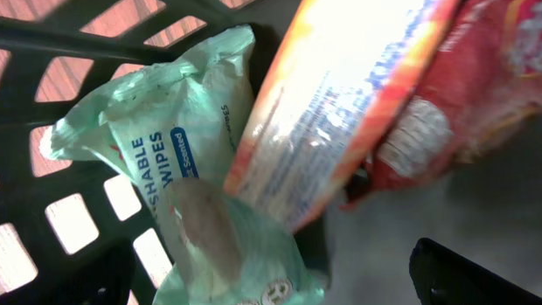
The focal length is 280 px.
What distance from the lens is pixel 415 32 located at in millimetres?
63

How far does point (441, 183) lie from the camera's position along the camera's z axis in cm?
11.1

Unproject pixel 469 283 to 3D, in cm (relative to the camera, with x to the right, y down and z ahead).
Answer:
(4.8, 3.2, 6.8)

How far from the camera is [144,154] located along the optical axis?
0.300ft

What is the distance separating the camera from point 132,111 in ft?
0.311

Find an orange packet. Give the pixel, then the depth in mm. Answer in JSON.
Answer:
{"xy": [340, 100], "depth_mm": 69}

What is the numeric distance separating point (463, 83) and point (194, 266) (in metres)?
0.096

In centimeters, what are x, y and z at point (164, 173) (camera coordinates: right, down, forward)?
(-3.4, 0.7, 9.2)

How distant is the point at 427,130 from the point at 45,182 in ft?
0.403

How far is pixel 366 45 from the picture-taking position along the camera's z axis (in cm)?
6.5

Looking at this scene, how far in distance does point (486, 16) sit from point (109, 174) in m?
0.139

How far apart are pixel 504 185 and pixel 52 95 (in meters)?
0.160

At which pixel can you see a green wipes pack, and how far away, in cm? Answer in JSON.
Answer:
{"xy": [199, 178], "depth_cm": 9.5}

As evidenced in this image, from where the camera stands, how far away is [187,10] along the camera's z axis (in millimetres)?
82

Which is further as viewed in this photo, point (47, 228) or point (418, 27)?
point (47, 228)

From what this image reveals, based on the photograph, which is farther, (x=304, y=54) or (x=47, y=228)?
(x=47, y=228)

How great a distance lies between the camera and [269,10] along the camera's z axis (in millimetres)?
104

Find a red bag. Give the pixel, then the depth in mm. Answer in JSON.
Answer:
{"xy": [479, 92], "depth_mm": 73}

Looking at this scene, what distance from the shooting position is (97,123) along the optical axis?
0.095m
